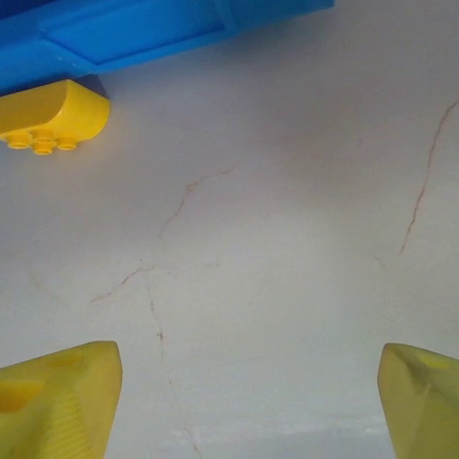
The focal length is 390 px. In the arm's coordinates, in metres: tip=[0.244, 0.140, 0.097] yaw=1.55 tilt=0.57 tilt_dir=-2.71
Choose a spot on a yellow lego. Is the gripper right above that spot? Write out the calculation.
Yellow lego: at (62, 114)
Going straight down, the gripper lands at: (300, 305)
Error right in the picture ≈ -0.107 m
Error up in the picture ≈ 0.088 m
Picture right, in the arm's axes = (cos(yaw), sin(yaw)) = (cos(1.55), sin(1.55)) = (0.021, 1.000)
Picture up, in the arm's axes = (-sin(yaw), cos(yaw)) = (-1.000, 0.021)
Move = error right × picture right + error up × picture up = -0.107 × (0.021, 1.000) + 0.088 × (-1.000, 0.021) = (-0.090, -0.105) m
Target = tip + move = (0.244, 0.140) + (-0.090, -0.105) = (0.154, 0.035) m
Length of the move = √((-0.090)² + (-0.105)²) = 0.138 m
Lined up (within 0.02 m)? 0.138 ≥ 0.02, so no
